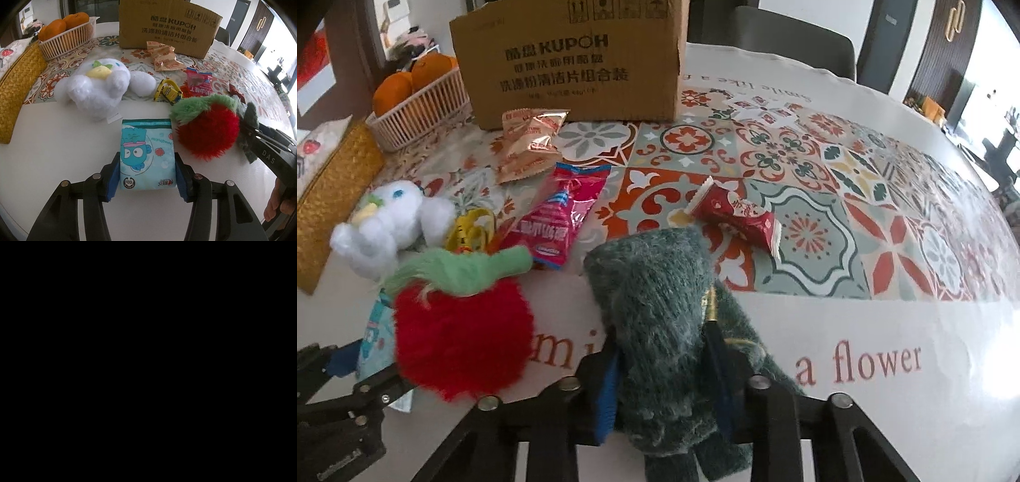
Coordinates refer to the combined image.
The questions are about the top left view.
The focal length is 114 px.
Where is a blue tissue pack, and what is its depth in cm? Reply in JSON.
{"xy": [146, 156], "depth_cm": 9.9}
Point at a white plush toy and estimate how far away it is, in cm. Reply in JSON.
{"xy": [96, 87], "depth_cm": 9.5}
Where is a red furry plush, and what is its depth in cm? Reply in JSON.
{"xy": [208, 130], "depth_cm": 9.3}
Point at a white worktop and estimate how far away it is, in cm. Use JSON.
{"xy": [56, 148], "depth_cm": 11.6}
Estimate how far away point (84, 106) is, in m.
0.097
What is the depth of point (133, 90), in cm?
15.3
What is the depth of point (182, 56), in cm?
24.4
